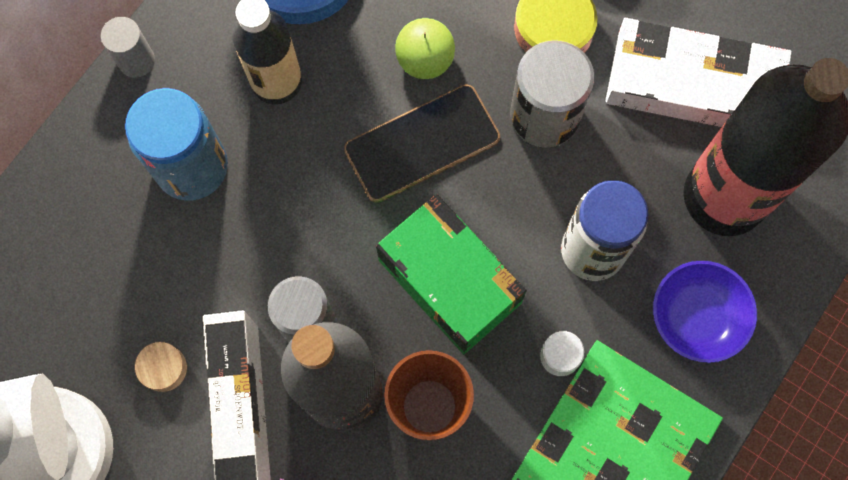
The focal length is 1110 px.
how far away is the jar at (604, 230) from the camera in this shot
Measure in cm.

99.2 cm

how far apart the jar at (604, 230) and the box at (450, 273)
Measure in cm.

15.8 cm

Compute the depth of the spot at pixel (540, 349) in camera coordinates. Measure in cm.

110.8 cm

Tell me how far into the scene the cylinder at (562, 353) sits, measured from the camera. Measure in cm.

107.6 cm

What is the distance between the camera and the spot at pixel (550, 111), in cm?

105.9 cm

